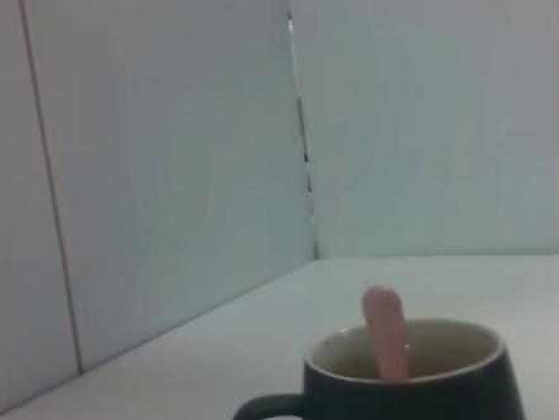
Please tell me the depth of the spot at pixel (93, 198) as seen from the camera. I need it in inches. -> 24.1 inches.
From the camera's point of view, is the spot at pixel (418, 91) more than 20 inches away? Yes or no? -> Yes.
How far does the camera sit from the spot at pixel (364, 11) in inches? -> 33.2 inches.
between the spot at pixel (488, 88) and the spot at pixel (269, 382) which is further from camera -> The spot at pixel (488, 88).
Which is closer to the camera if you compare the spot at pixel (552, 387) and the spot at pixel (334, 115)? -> The spot at pixel (552, 387).
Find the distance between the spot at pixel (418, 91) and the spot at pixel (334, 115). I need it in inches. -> 4.0 inches.
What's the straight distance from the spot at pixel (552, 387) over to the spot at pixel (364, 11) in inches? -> 19.7 inches.
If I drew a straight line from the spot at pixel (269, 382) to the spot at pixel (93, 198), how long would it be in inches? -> 8.1 inches.
